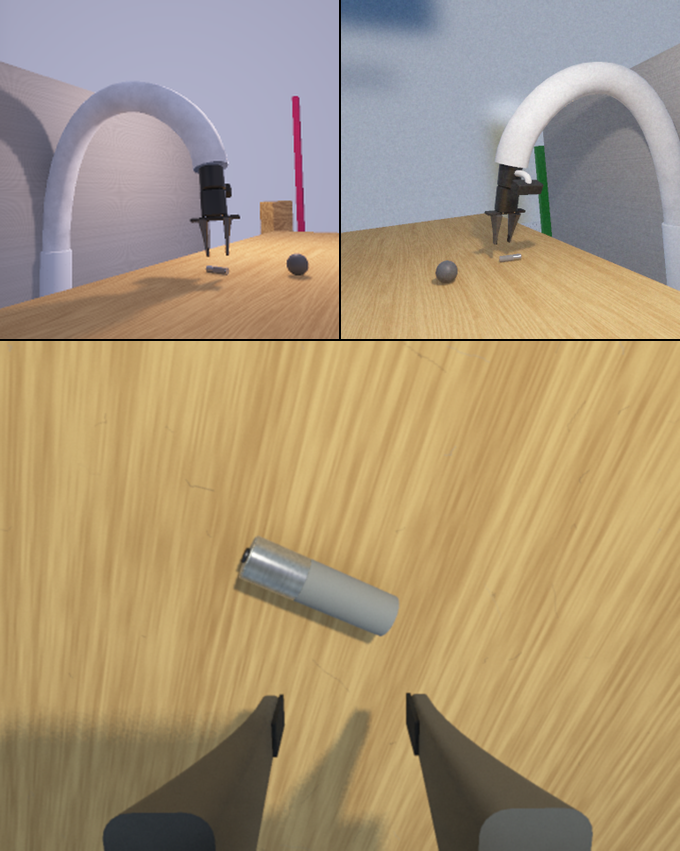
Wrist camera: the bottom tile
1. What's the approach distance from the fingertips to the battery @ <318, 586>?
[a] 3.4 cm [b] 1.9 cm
[b]
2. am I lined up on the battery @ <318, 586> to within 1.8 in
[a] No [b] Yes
[b]
